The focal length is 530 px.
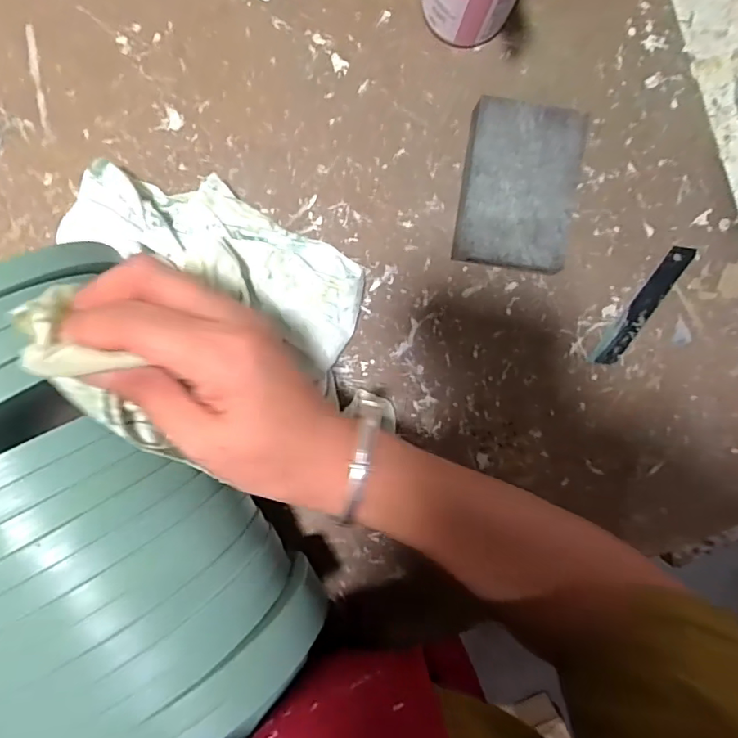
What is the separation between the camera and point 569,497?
1.209ft

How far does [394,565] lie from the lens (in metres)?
0.368

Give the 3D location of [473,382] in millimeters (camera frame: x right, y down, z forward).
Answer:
(72, 9, 363)

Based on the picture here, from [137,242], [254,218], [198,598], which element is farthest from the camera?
[254,218]

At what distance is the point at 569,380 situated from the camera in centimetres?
36.7

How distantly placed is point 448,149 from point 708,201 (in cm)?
18.6

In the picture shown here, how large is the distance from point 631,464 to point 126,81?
42.8 centimetres

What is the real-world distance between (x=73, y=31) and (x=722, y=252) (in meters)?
0.457

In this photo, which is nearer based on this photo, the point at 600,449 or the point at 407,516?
the point at 407,516

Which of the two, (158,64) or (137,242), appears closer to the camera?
(137,242)

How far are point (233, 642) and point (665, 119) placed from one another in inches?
16.29

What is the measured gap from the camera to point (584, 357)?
1.197 feet

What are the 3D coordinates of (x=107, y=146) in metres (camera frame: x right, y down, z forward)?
(-0.169, -0.144, 0.342)

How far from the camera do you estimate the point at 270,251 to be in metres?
0.322

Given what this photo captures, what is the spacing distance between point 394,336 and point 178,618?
0.209 m

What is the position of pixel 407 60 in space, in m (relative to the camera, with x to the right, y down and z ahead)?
(0.025, -0.204, 0.349)

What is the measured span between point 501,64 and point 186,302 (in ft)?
0.918

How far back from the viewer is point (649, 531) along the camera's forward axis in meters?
0.376

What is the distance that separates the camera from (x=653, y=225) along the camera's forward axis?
0.363 metres

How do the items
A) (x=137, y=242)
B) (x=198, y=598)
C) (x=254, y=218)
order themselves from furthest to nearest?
(x=254, y=218) → (x=137, y=242) → (x=198, y=598)

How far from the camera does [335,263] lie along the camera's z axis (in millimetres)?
350

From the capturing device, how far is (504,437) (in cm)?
36.6

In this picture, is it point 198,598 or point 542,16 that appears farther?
point 542,16
